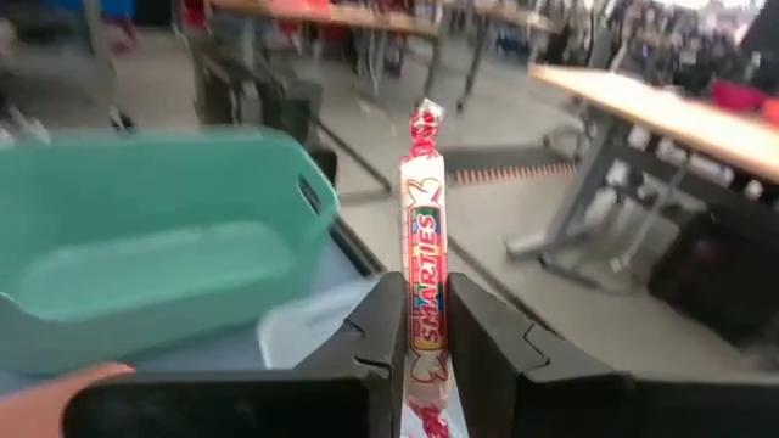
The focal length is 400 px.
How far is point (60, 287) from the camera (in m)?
0.35
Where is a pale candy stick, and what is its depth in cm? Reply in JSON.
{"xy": [422, 175], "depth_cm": 10.4}
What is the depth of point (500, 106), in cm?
443.2
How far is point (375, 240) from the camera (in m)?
1.97
